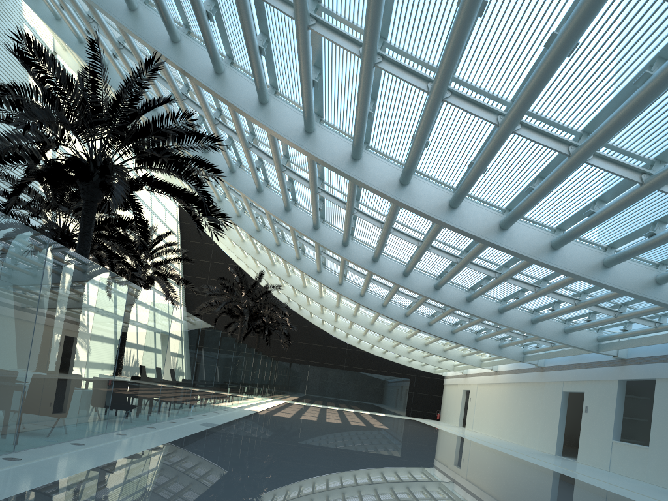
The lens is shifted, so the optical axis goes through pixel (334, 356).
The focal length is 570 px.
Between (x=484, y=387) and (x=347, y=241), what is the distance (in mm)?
17277

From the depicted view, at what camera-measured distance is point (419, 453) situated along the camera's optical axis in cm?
1426

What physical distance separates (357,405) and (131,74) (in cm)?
2790

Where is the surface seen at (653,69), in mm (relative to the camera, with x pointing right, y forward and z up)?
(3042, 5419, 2733)

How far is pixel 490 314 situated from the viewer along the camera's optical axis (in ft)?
52.5

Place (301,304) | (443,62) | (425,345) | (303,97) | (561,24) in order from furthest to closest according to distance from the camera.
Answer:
(301,304)
(425,345)
(303,97)
(443,62)
(561,24)

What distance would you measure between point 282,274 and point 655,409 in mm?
18397

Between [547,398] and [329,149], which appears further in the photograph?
[547,398]

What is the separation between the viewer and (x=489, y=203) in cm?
1003

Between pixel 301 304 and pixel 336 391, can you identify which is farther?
pixel 336 391

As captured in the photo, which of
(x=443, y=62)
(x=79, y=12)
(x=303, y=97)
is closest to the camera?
(x=443, y=62)

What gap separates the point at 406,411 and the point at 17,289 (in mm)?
35560

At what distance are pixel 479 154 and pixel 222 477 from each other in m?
5.96

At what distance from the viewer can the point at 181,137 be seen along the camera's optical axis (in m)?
10.5

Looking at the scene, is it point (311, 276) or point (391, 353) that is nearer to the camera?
point (311, 276)

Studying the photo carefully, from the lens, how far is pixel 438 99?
7.01 m

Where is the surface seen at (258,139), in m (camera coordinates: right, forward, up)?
(-1.75, 13.18, 5.03)

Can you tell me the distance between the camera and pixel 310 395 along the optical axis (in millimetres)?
39280

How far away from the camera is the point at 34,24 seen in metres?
21.0

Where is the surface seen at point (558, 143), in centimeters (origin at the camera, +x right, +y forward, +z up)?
(277, 704, 263)

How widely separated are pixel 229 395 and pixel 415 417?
21.6m

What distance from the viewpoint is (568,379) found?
64.3 feet

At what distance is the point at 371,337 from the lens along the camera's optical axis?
34.2m
